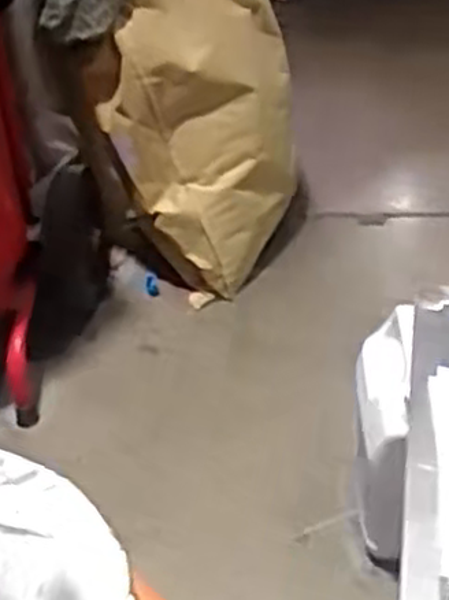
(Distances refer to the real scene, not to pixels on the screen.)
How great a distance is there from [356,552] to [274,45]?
742 mm

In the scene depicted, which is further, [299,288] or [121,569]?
[299,288]

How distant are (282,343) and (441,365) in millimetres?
685

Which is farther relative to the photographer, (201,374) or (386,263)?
(386,263)

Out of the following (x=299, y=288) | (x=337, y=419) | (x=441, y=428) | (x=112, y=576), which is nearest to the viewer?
(x=112, y=576)

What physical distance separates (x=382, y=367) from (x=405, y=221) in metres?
0.593

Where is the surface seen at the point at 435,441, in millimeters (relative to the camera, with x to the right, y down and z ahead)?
(152, 102, 682)

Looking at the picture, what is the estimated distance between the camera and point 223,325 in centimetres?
144.4

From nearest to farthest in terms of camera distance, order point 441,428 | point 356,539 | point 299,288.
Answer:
point 441,428 → point 356,539 → point 299,288

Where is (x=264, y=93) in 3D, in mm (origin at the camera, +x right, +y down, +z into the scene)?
(60, -300, 1408)

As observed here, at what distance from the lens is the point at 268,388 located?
4.436 ft

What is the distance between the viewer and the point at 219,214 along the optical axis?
1418mm

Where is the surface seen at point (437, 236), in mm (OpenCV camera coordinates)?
(350, -105, 1563)

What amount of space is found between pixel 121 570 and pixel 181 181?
1.044 meters

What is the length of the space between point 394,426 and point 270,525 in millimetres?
274

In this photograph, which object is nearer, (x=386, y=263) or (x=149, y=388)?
(x=149, y=388)

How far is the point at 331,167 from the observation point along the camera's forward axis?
1788 millimetres

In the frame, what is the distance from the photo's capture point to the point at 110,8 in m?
1.316

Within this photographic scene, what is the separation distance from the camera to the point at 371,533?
108.9cm

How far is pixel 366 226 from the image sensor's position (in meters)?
1.589

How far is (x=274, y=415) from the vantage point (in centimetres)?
131.2

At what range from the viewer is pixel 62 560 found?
15.85 inches

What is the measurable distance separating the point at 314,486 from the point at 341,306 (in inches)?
13.86
